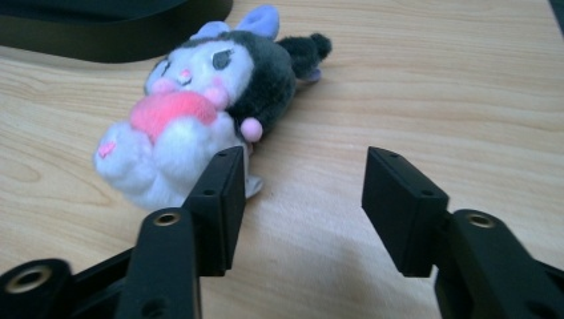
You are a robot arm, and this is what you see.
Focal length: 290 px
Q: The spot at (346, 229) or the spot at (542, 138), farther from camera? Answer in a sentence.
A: Ranking the spot at (346, 229) and the spot at (542, 138) by depth, the farther comes out as the spot at (542, 138).
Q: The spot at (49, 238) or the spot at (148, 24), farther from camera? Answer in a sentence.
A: Ranking the spot at (49, 238) and the spot at (148, 24) by depth, the farther comes out as the spot at (148, 24).
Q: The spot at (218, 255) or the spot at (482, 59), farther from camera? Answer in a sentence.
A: Ranking the spot at (218, 255) and the spot at (482, 59) by depth, the farther comes out as the spot at (482, 59).
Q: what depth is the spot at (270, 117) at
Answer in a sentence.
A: The z-distance from the camera to the spot at (270, 117) is 0.133 m.
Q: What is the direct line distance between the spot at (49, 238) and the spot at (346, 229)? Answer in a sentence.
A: A string stretched from the spot at (49, 238) to the spot at (346, 229) would measure 0.136 m.
